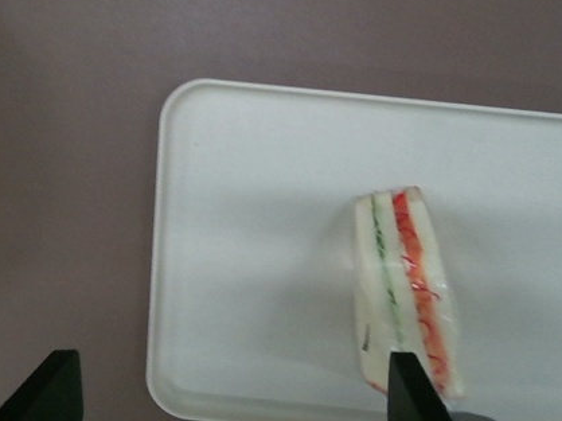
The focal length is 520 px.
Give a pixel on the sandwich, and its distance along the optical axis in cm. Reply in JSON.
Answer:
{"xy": [409, 292], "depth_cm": 33.6}

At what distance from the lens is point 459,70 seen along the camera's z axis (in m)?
0.365

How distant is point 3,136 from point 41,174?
3.9 centimetres

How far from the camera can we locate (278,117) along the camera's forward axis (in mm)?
376

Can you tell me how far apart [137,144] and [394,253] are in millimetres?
202

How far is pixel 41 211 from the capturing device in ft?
1.312

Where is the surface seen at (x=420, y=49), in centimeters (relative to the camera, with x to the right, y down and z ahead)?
(9.8, -11.4, 36.3)

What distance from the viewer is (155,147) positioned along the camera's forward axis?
0.386 m

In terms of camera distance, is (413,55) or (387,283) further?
(413,55)

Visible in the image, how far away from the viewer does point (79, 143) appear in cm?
38.8

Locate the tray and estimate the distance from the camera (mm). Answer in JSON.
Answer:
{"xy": [246, 211], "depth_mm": 392}

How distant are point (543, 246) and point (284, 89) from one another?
8.82 inches

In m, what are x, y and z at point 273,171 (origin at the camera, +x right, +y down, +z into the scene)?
(-0.005, -0.029, 0.385)

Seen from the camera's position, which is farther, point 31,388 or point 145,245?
point 145,245

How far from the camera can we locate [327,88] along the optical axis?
371 mm

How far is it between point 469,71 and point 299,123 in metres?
0.126

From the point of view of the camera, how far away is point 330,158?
0.381 metres

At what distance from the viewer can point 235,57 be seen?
0.370m

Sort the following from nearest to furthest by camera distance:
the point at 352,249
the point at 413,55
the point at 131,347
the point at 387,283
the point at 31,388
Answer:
the point at 31,388
the point at 387,283
the point at 413,55
the point at 352,249
the point at 131,347
